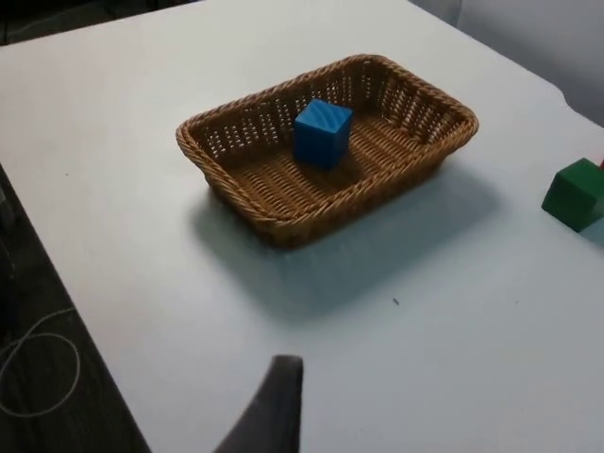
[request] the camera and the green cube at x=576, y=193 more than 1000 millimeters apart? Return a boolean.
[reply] False
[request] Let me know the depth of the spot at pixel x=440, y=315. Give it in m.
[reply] About 0.530 meters from the camera.
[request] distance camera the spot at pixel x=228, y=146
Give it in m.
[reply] The camera is 0.650 meters from the spot at pixel x=228, y=146.
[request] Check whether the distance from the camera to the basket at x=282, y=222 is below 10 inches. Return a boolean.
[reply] False
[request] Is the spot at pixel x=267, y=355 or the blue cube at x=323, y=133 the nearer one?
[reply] The spot at pixel x=267, y=355 is the nearer one.
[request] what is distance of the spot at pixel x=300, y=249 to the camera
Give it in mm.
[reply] 579 millimeters, roughly.
